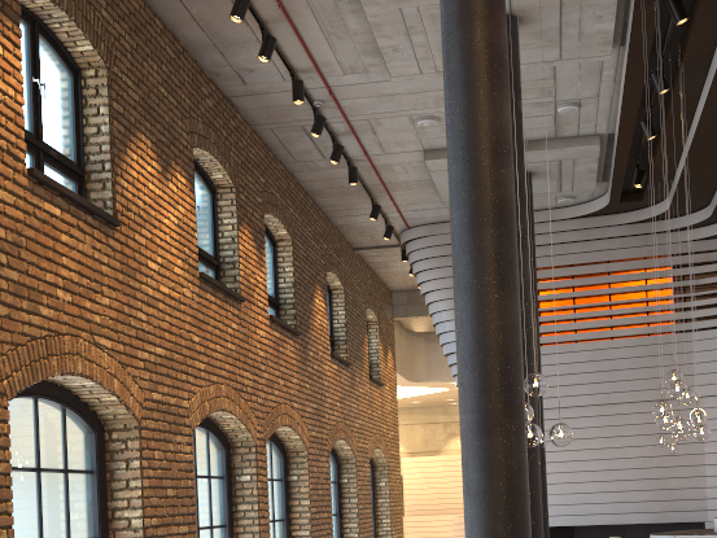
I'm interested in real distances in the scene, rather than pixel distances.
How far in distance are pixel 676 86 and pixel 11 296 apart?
838 centimetres

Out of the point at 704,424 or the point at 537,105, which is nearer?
the point at 704,424

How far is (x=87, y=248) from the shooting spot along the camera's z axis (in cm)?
908

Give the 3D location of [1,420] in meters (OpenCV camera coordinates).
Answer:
(-2.31, 0.98, 7.40)

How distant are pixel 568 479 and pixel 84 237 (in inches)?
461

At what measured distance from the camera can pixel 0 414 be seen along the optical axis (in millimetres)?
7351

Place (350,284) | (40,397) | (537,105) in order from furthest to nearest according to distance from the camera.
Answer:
1. (350,284)
2. (537,105)
3. (40,397)

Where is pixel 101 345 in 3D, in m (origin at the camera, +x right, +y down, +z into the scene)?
(-2.04, 0.61, 9.16)

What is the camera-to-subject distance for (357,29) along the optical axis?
11923 millimetres

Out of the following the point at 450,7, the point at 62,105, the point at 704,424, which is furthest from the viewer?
the point at 704,424

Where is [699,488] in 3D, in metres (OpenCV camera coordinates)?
(5.95, 3.77, 19.47)

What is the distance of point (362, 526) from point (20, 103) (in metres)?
13.3

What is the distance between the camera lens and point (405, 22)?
37.6 feet

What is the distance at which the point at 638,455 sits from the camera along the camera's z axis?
59.7 ft

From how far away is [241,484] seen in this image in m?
13.4

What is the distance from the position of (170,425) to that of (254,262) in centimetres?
396

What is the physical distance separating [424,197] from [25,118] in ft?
32.6

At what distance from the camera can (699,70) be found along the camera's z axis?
42.1 feet

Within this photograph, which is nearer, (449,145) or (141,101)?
(449,145)

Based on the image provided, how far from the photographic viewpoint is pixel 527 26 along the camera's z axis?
38.3ft

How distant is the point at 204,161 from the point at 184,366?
2.81 m

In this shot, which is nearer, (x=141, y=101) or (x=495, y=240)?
(x=495, y=240)

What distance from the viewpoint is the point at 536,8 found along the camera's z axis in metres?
11.3
